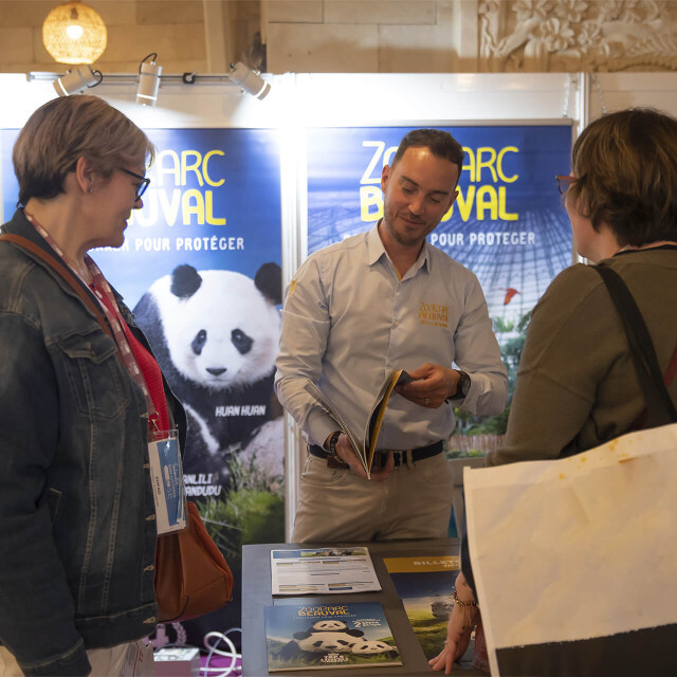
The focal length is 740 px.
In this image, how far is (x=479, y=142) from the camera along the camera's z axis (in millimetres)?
3732

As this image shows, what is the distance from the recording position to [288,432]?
3.71 m

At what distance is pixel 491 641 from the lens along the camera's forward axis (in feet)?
3.83

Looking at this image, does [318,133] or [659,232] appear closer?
[659,232]

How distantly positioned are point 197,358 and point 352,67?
1.80 metres

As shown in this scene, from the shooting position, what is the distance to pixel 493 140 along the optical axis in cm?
373

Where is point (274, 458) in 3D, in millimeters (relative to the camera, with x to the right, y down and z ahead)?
(-320, 601, 3715)

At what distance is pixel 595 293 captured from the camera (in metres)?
1.19

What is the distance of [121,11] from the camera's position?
468 centimetres

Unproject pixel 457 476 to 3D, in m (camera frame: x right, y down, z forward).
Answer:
(0.43, 0.50, 2.70)

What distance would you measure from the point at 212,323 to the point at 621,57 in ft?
8.30

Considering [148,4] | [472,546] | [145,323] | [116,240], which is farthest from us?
[148,4]

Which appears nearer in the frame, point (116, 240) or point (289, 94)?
point (116, 240)

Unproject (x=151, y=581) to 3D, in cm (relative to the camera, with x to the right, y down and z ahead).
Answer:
(-37, 48, 147)

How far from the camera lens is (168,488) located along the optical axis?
5.13ft

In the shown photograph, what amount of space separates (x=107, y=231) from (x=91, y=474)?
20.3 inches

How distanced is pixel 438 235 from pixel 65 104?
250cm

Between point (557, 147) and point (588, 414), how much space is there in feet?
9.31

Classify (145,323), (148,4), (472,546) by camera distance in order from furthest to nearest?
(148,4) → (145,323) → (472,546)

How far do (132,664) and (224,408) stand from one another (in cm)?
211

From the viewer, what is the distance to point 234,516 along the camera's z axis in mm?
3703

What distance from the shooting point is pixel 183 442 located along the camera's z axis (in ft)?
6.06

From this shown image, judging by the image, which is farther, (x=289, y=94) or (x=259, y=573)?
(x=289, y=94)
